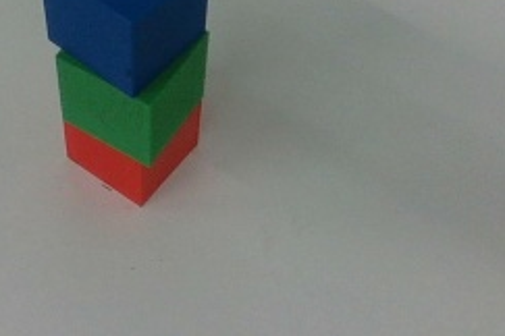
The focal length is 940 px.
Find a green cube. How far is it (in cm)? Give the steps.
Pixel: (136, 123)
Edges: (62, 114), (202, 96)
Size in pixels = sqrt((202 - 62)**2 + (114 - 96)**2) = 141 px
True size ~ 6.9 cm
Distance = focal length * true size / size in pixels = 940 * 6.9 / 141 = 46.0 cm
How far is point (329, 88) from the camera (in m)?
0.53
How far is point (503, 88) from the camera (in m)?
0.54
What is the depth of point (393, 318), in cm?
45.1
